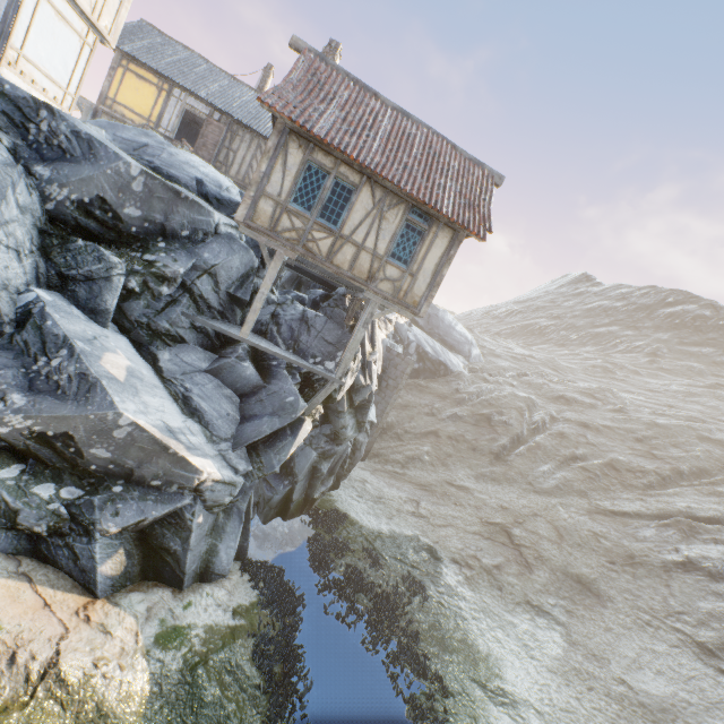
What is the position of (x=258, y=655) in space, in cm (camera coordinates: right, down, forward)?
(-244, 693, 855)

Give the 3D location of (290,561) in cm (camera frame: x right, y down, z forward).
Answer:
(-263, 730, 1323)

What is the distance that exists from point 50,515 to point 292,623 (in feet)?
22.4

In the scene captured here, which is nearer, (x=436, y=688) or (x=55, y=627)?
(x=55, y=627)

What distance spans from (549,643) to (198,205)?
1940 centimetres

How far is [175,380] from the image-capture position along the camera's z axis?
10.2m

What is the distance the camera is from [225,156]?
2042 centimetres

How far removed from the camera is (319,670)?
31.7ft

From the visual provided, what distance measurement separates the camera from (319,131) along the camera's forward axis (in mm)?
9953

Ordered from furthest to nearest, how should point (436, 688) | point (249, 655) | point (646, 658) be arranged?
point (646, 658), point (436, 688), point (249, 655)

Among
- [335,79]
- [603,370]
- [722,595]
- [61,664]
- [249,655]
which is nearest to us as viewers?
[61,664]

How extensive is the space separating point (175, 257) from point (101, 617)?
8.57m

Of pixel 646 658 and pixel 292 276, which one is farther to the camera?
pixel 292 276

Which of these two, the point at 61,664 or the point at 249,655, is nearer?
the point at 61,664

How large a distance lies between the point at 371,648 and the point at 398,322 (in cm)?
2743

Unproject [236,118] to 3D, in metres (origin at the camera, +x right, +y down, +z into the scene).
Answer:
(-6.78, -13.23, 19.64)

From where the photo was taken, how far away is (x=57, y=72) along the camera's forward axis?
12.0 meters

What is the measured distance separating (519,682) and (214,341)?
14.9 meters

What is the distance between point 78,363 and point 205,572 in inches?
265

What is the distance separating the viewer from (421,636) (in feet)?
39.9

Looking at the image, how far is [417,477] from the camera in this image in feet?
77.8

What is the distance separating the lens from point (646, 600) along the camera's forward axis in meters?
16.3

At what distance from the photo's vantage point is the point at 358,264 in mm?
11180
